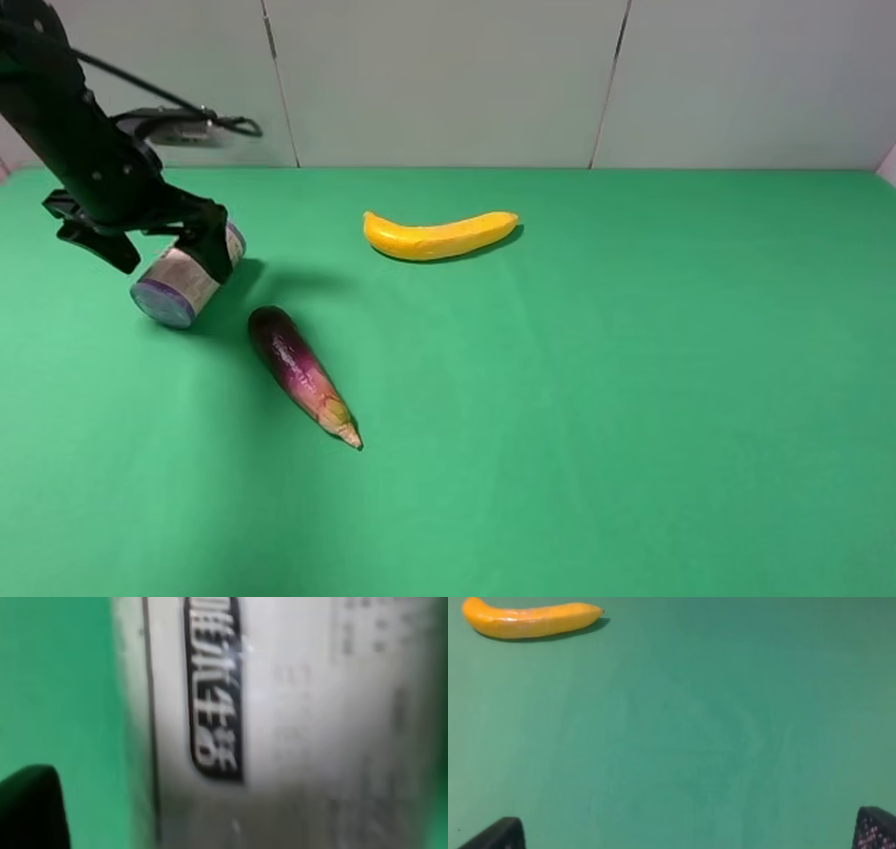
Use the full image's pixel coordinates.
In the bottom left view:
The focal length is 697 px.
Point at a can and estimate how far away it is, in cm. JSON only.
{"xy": [287, 647], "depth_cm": 11.1}
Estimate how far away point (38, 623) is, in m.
0.17
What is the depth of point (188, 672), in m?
0.11
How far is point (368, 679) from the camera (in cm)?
11.7
